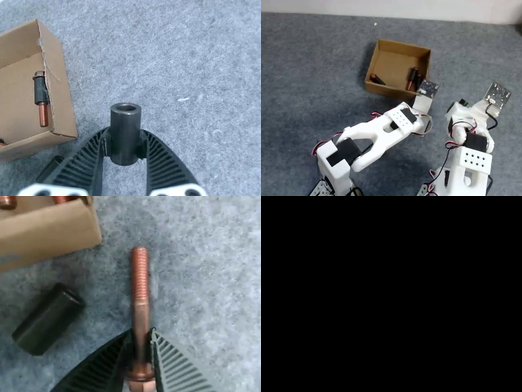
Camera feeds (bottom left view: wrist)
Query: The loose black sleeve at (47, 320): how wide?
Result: To grasp the loose black sleeve at (47, 320), the gripper must open about 1.8 centimetres.
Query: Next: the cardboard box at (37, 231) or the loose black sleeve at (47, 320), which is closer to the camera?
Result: Of the cardboard box at (37, 231) and the loose black sleeve at (47, 320), the camera is closer to the cardboard box.
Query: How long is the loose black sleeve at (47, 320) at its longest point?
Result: At its longest, the loose black sleeve at (47, 320) measures roughly 3.6 centimetres.
